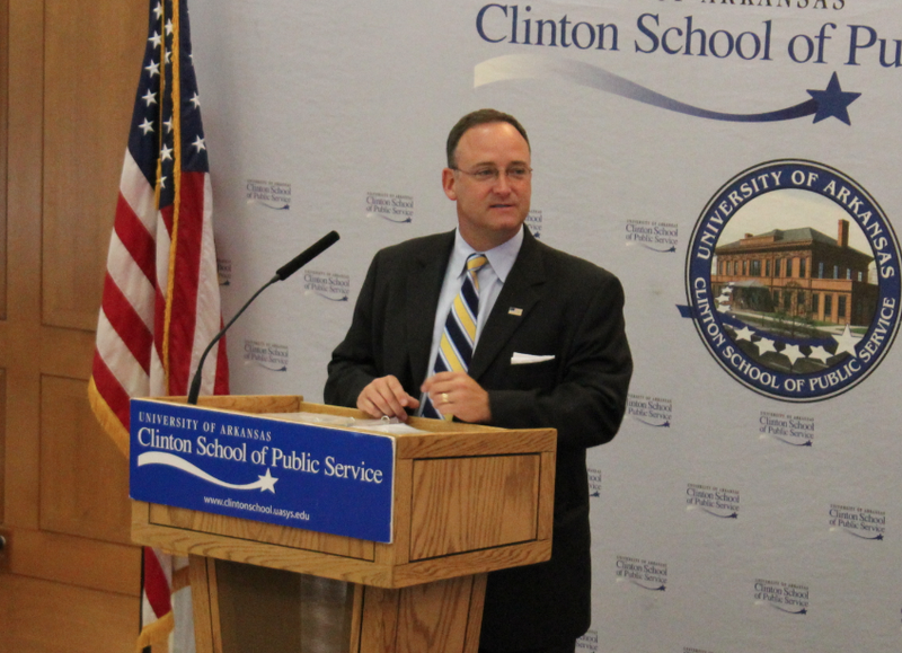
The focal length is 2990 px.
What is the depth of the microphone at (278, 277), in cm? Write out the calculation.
Edge pixels: (336, 231), (188, 402)
Real size parallel to the image plane ~ 37.4 cm
Size in pixels = sqrt((336 - 188)**2 + (402 - 231)**2) = 226 px
Distance = focal length * real size / size in pixels = 2990 * 37.4 / 226 = 494.8 cm
